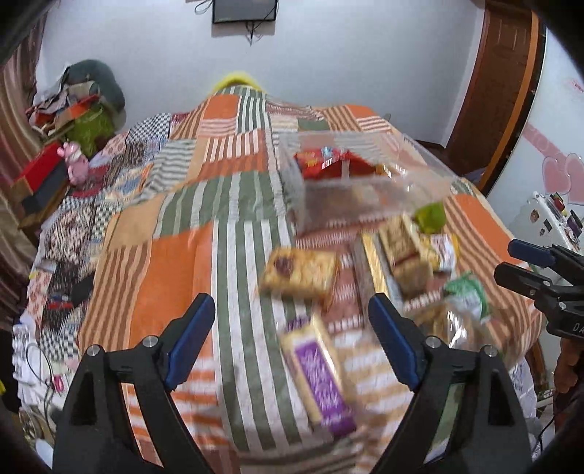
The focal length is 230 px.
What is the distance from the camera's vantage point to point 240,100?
0.705 m

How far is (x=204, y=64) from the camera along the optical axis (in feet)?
3.581

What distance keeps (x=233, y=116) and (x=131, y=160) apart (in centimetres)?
48.6

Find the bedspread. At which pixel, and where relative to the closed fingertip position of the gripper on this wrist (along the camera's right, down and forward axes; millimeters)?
[175,277], offset (-153, 18, 129)

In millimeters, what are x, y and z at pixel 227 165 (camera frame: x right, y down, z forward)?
(-141, -151, 446)

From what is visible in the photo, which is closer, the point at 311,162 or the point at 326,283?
the point at 326,283

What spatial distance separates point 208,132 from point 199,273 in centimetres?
51.3

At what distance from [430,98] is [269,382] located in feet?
7.801

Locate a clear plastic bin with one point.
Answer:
(364, 186)

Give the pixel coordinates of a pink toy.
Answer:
[75,164]

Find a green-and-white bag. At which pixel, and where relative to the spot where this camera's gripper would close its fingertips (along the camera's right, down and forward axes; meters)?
(467,295), offset (0.191, 0.030, 0.055)

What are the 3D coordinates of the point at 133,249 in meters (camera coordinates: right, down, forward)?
(-0.259, 0.021, 0.296)

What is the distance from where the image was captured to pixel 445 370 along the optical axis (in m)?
0.051

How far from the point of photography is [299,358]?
17.6cm

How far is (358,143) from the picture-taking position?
0.379m

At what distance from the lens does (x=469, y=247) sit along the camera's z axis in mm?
276

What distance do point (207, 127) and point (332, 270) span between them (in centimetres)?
61.3

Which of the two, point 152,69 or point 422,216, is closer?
point 422,216

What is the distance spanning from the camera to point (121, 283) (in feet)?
0.838

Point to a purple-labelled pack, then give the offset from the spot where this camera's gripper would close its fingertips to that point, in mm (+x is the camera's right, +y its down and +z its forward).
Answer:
[321, 375], offset (24, 82, 31)

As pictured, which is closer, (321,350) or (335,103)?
(321,350)

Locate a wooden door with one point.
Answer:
(499, 91)

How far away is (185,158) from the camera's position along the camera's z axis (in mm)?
522
